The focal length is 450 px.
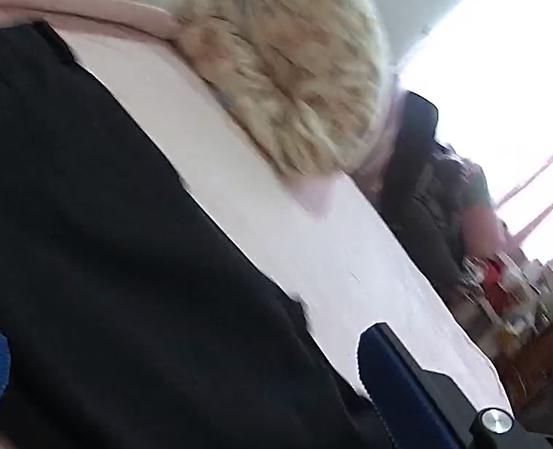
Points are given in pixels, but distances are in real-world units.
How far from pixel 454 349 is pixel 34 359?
115.0cm

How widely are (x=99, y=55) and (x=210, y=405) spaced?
0.381m

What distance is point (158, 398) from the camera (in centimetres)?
20.1

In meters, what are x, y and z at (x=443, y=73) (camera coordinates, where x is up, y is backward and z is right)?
(0.818, -2.275, 0.966)

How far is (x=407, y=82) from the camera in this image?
2324 mm

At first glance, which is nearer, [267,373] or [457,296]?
[267,373]

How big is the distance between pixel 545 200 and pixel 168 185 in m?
2.738

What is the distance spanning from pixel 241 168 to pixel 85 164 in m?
0.358

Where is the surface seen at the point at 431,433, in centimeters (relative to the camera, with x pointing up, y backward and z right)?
(-4.0, -7.7, 3.2)

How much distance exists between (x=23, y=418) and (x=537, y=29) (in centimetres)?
282.5

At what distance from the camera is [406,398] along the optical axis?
0.289 ft

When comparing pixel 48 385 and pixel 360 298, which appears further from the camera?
pixel 360 298

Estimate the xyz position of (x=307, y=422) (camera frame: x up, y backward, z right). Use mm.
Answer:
(-132, -279, 25)

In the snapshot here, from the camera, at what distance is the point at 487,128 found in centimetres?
229.4

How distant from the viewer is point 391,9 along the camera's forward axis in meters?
2.233

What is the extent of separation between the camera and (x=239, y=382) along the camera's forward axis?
0.258 m

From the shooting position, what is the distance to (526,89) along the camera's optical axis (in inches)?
86.36

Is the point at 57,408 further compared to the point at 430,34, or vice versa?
the point at 430,34

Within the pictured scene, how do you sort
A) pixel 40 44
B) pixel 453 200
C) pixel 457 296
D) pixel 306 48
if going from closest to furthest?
pixel 40 44 < pixel 306 48 < pixel 453 200 < pixel 457 296

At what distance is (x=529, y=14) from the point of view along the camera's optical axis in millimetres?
2082

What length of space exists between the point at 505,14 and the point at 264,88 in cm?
218.5

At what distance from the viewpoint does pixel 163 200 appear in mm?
279

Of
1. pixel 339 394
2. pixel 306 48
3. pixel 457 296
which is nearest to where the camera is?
pixel 339 394
